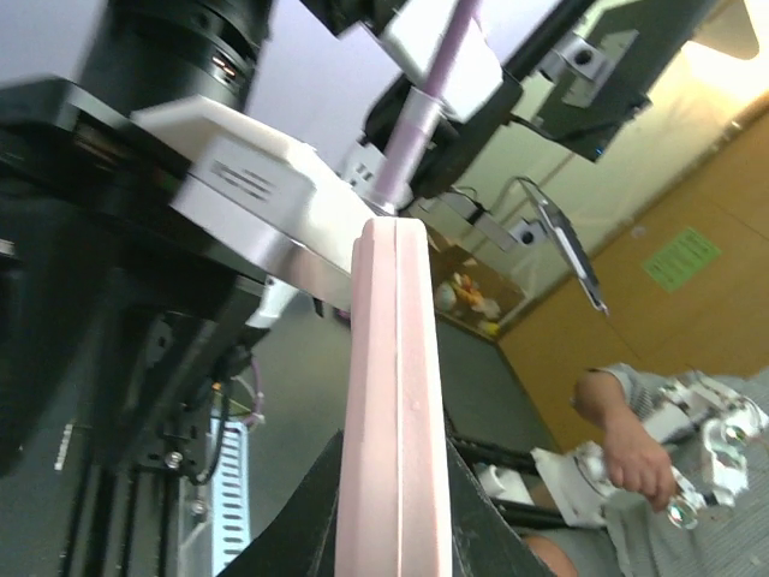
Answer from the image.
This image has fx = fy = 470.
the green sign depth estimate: 3.18 metres.
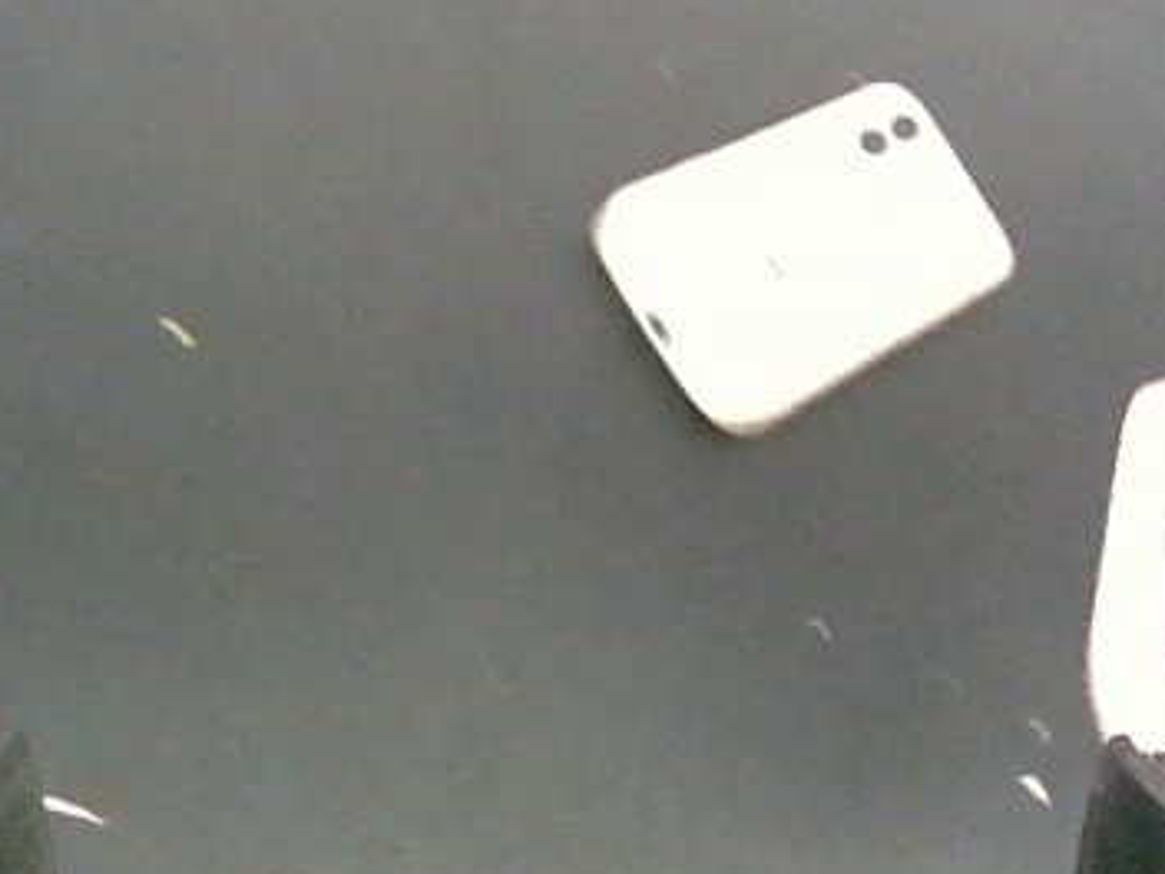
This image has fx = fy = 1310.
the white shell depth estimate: 0.40 metres.
